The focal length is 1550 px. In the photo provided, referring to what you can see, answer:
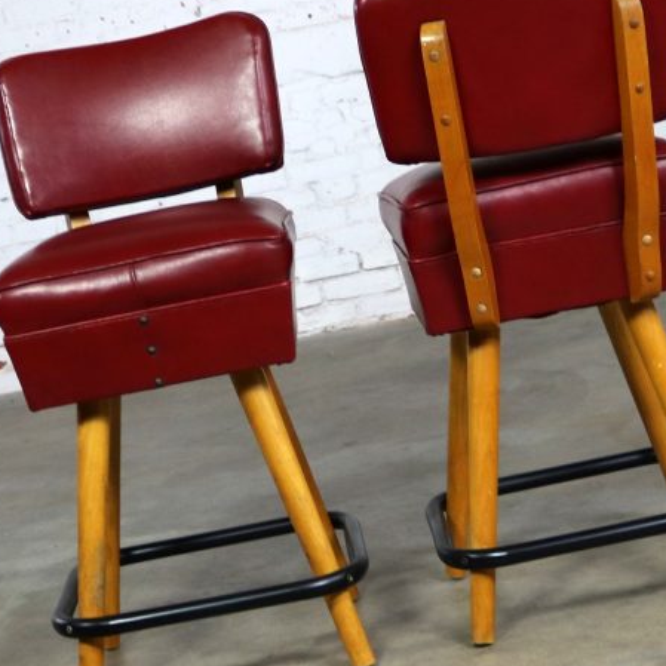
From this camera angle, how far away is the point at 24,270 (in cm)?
212

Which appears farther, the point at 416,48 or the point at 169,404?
the point at 169,404

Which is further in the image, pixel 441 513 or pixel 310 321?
pixel 310 321

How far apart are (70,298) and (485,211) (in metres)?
0.57

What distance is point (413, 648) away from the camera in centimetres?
227

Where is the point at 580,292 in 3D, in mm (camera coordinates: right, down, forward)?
(345, -56, 2147)

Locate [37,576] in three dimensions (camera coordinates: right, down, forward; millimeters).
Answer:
(-568, 469, 2997)

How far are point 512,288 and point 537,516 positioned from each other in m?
0.77

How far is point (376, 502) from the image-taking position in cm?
308

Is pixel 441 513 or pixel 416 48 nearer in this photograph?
pixel 416 48

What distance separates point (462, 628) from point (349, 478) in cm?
100

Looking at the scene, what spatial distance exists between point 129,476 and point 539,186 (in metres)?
1.81

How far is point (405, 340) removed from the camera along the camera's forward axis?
468 centimetres

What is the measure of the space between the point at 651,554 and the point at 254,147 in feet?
2.99

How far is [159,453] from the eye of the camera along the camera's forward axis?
385cm

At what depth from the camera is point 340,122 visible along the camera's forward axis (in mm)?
4972

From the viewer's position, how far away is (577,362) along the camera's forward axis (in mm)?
3961

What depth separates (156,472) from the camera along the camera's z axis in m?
3.67

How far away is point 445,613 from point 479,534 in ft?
0.71

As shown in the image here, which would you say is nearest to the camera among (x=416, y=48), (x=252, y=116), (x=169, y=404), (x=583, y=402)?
(x=416, y=48)

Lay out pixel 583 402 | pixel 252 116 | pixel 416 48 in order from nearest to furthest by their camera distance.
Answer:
pixel 416 48 < pixel 252 116 < pixel 583 402

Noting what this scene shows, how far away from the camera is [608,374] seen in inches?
148

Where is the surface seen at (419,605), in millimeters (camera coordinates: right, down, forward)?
(136, 433, 2450)
